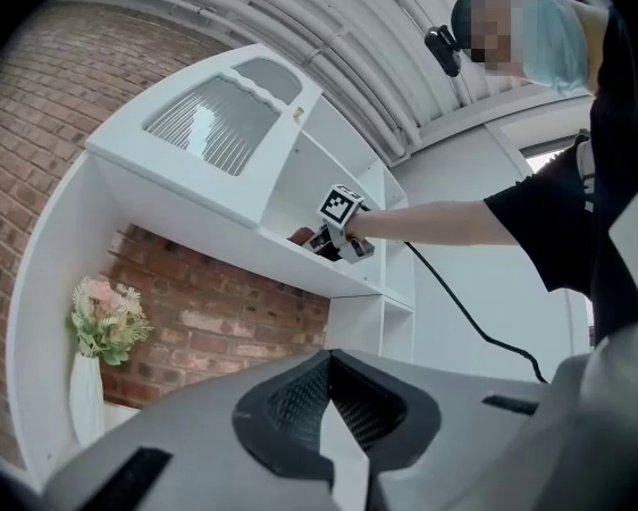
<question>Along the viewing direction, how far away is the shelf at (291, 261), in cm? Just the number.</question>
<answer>37</answer>
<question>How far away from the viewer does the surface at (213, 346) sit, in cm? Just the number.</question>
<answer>42</answer>
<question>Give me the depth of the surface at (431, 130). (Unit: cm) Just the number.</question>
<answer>118</answer>
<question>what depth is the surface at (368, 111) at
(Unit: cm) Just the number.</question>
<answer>100</answer>
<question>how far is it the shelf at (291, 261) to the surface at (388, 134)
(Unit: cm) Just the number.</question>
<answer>134</answer>
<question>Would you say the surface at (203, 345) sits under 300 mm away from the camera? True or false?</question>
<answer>false</answer>
